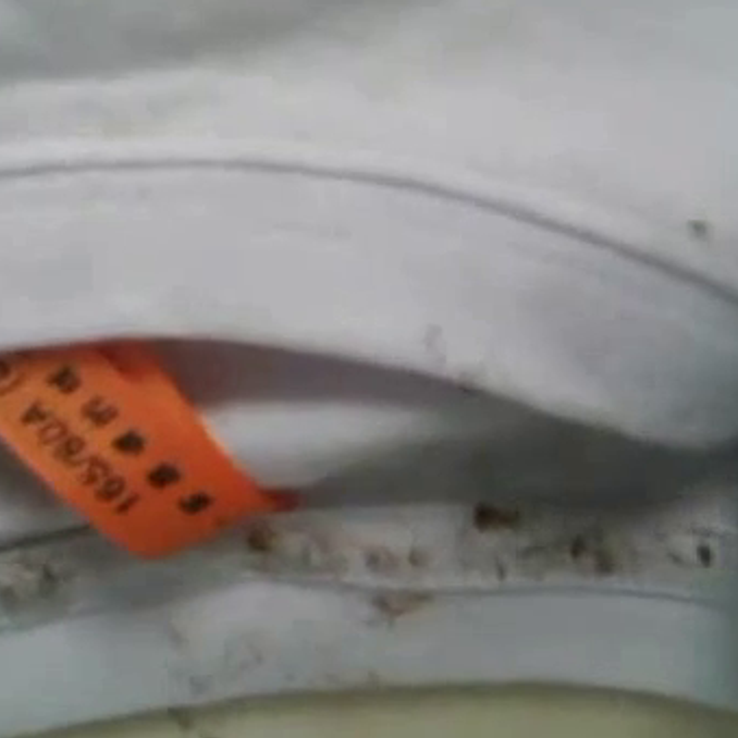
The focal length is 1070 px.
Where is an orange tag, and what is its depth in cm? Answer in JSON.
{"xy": [92, 416], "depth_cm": 11.2}
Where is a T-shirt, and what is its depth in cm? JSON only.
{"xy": [538, 133], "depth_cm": 11.1}
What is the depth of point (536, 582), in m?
0.124
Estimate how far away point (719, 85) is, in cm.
11.1
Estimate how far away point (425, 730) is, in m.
0.134
